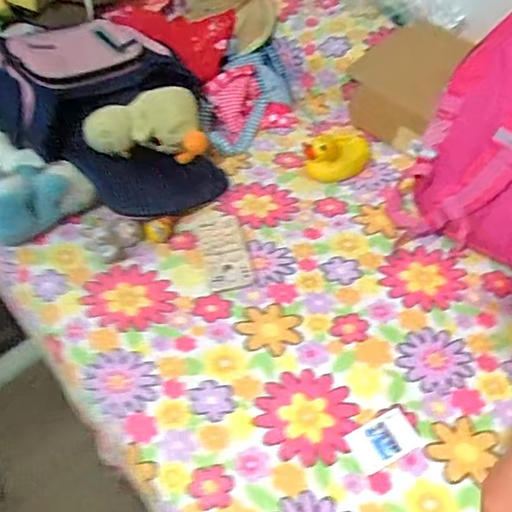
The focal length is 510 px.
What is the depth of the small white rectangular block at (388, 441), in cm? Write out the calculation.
Opposite edges: (354, 458), (411, 425)
Real size: about 8.8 cm
Apparent size = sqrt((411 - 354)^2 + (458 - 425)^2) = 66 px
Depth = focal length * real size / apparent size = 510 * 8.8 / 66 = 68.0 cm
